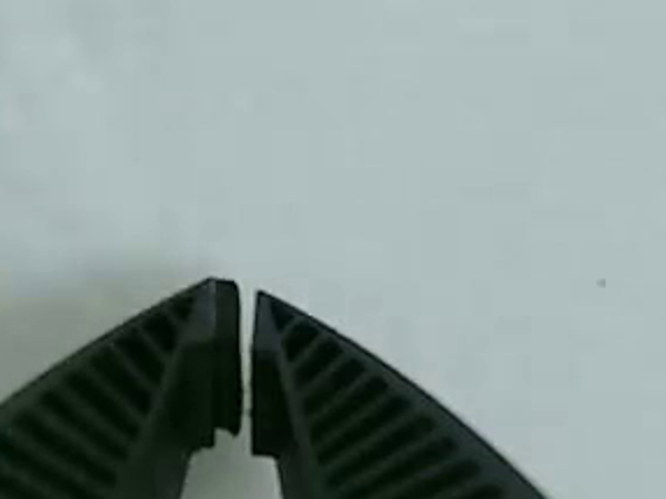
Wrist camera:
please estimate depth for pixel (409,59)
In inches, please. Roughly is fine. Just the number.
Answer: 5
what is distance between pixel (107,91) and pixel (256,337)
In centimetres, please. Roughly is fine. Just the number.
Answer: 4
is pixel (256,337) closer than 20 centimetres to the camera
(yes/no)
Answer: Yes.
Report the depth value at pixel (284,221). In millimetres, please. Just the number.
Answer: 136
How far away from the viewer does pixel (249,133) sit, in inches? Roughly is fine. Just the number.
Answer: 5
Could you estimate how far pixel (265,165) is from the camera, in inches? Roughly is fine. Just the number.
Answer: 5
